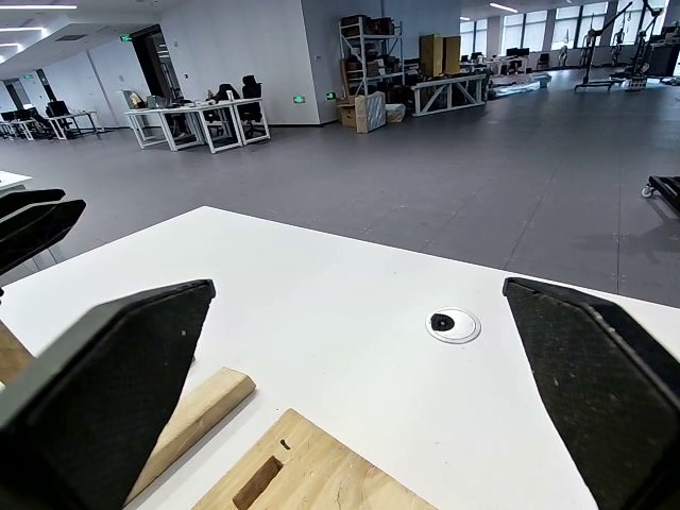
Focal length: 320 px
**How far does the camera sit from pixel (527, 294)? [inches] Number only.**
3.4

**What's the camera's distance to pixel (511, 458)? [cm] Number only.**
23.0

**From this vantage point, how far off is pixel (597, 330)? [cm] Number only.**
6.3

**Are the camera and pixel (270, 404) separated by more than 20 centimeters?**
Yes

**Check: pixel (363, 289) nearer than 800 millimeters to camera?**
Yes

